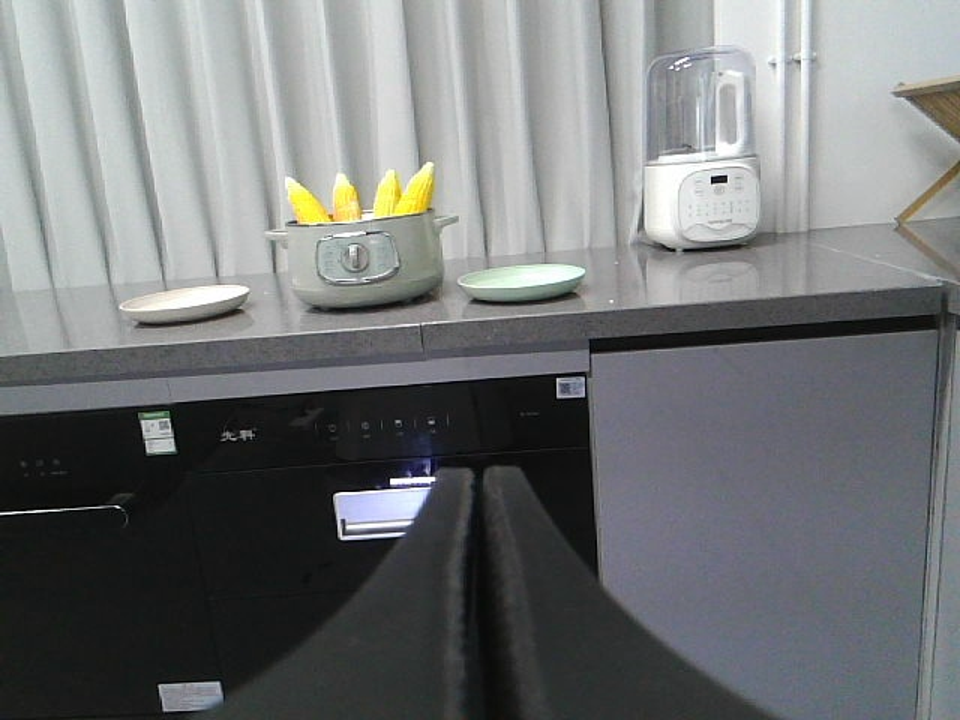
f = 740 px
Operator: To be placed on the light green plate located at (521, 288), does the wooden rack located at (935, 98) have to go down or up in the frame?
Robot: down
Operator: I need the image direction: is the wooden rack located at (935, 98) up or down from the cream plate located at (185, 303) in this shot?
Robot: up
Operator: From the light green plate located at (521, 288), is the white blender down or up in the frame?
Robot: up
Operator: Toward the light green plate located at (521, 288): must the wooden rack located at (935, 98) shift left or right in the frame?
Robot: left
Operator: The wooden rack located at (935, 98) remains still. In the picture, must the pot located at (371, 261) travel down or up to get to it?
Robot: up
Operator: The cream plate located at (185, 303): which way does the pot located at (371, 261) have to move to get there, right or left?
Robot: left
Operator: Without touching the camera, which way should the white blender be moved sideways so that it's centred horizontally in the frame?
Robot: left
